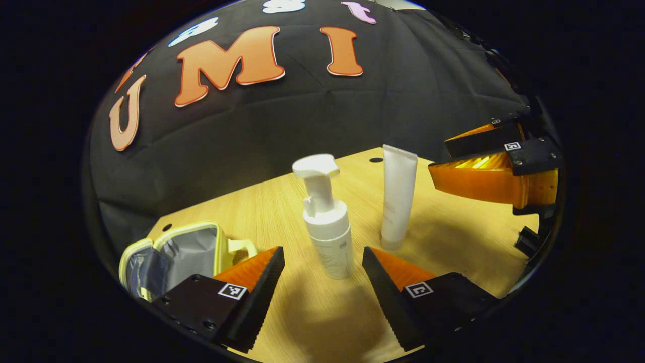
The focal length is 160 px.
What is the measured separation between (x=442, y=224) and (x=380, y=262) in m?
0.262

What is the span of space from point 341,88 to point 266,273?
70.1cm

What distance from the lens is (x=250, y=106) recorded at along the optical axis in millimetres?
440

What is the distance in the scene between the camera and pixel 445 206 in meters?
0.313

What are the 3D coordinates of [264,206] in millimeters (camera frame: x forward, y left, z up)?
(454, 175, -73)

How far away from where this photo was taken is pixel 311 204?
146mm

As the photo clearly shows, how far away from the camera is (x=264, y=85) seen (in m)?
0.425

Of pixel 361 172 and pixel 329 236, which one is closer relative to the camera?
pixel 329 236

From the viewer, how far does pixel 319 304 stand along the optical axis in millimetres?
175

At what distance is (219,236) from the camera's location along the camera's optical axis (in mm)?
226

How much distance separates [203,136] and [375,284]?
613 mm

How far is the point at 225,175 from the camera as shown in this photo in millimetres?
523

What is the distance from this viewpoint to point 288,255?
0.910 ft

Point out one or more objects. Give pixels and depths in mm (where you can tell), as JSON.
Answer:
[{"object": "white tube", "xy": [398, 196], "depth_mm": 187}, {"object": "white pump bottle", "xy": [327, 222], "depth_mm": 143}, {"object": "pale wooden bench", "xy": [453, 237], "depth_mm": 228}, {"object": "small suitcase", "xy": [174, 254]}]

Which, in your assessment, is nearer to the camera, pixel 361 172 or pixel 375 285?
pixel 375 285

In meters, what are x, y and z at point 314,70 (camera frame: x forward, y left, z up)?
(0.467, 0.034, 0.495)

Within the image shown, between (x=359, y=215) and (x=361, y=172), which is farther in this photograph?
(x=361, y=172)

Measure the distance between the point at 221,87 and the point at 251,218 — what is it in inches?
19.54
